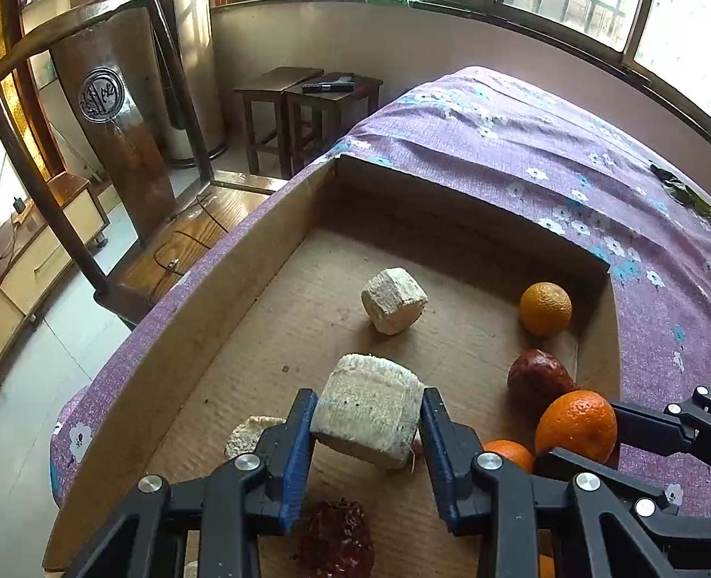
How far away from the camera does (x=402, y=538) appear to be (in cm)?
11.0

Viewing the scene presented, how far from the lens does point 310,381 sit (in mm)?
153

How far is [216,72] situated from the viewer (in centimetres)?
148.9

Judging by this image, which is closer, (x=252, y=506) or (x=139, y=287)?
(x=252, y=506)

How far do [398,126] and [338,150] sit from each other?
89mm

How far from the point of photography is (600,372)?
5.70 inches

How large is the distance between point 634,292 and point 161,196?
77.1 cm

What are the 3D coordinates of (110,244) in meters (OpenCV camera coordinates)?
(-1.157, -0.229, 1.255)

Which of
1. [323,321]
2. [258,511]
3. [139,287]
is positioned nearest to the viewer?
[258,511]

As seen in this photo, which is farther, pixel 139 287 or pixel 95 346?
pixel 95 346

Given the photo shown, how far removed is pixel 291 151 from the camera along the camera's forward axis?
138.3 cm

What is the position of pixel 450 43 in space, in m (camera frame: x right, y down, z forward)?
(0.356, -0.976, 1.014)

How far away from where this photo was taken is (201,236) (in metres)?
0.585

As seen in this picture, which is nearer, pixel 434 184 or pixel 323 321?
pixel 323 321

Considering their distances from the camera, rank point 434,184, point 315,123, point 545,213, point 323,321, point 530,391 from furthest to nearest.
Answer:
point 315,123 → point 545,213 → point 434,184 → point 323,321 → point 530,391

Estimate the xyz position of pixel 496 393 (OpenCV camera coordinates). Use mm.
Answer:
(73, 54, 156)

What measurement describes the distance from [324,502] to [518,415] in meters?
0.106

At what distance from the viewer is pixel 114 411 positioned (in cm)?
10.4

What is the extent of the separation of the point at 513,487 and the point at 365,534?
0.066 meters

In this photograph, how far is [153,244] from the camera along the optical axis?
57.6 centimetres

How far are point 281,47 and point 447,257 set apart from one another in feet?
5.457

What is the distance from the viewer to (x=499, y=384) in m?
0.159

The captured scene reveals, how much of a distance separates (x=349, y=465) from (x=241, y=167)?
1.763m
